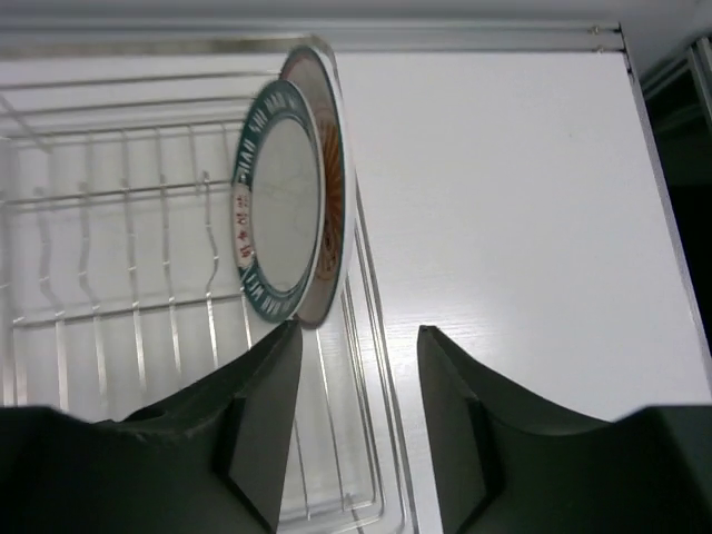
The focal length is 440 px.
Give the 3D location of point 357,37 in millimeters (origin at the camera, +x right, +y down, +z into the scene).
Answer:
(-7, -268, 496)

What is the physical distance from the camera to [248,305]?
0.403 metres

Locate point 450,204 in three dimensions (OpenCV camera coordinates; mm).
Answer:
(90, -71, 457)

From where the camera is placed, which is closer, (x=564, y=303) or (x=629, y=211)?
(x=564, y=303)

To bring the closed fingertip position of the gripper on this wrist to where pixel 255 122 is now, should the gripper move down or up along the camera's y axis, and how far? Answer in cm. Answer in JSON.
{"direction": "up", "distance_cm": 15.5}

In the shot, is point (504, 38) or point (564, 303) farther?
point (504, 38)

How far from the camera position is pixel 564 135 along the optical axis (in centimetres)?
49.8

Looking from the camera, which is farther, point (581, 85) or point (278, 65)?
point (581, 85)

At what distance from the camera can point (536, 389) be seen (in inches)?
16.84

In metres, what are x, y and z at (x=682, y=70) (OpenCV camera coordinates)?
(0.497, -0.315, 0.675)

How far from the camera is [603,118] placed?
1.680ft

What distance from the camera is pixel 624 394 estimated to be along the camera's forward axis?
44.0cm

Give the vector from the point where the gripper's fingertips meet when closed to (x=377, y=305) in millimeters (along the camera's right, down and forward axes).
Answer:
(16, 10, 268)

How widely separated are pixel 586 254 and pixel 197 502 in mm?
488

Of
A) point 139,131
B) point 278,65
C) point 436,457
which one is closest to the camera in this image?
point 436,457

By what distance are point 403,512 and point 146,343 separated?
27.1 centimetres

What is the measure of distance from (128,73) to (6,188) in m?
0.160

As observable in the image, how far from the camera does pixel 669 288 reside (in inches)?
18.68

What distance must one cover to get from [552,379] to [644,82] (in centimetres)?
60.9

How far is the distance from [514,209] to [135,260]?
38.1cm

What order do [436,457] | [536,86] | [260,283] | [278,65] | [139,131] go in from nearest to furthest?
[436,457] → [260,283] → [139,131] → [278,65] → [536,86]

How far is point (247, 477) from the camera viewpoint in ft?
0.274

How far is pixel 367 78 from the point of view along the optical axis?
47.7 centimetres

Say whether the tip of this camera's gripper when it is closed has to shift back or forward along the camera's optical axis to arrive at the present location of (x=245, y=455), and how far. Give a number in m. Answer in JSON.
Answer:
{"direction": "back", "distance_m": 0.067}

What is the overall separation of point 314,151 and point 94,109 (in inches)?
10.82

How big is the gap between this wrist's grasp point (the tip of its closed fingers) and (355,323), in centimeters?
26.6

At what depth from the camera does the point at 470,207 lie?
1.509ft
